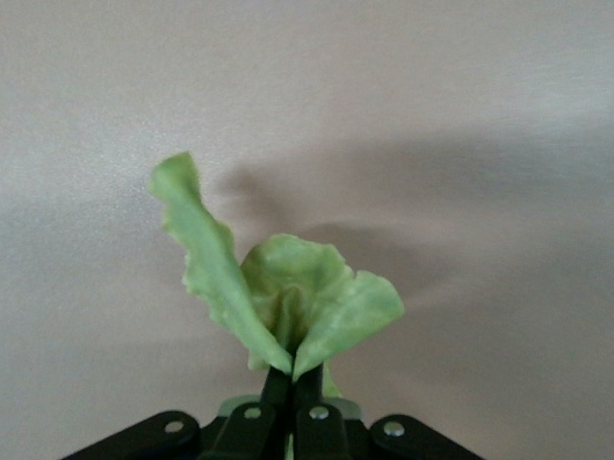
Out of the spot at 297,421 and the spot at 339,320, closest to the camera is the spot at 297,421.
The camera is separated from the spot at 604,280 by 187 mm.
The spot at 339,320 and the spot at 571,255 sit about 112 mm from each other.
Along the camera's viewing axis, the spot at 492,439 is 199 mm out.
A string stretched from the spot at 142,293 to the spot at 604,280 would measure 199 mm.
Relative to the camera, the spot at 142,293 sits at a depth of 197 mm.
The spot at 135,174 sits 190 mm from the camera.
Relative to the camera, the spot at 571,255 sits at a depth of 186 mm.
